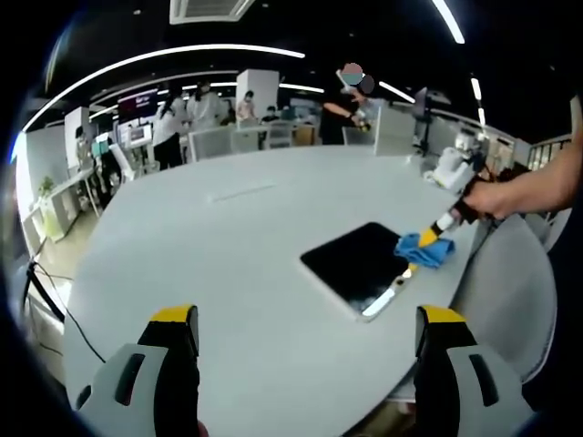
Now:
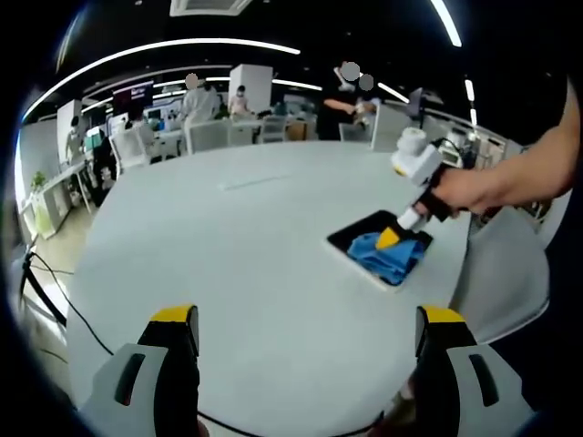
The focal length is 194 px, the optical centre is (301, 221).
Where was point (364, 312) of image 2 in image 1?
[325, 342]
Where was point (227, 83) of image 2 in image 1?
[234, 88]
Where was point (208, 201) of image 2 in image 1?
[194, 214]
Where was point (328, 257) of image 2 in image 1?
[298, 277]
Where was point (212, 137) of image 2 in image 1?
[216, 144]
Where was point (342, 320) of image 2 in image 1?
[298, 348]
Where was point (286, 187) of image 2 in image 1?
[273, 197]
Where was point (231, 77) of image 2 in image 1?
[238, 83]
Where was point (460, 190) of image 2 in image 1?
moved
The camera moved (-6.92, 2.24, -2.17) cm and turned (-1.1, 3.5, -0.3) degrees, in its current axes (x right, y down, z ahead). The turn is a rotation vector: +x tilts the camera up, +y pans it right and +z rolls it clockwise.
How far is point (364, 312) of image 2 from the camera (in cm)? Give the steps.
Match in image 1: (325, 342)
Lens distortion: too large to triangulate
Estimated depth ≈ 23.1 cm
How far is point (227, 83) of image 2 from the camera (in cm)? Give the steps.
Match in image 1: (234, 88)
Lens distortion: too large to triangulate
Estimated depth ≈ 425.8 cm
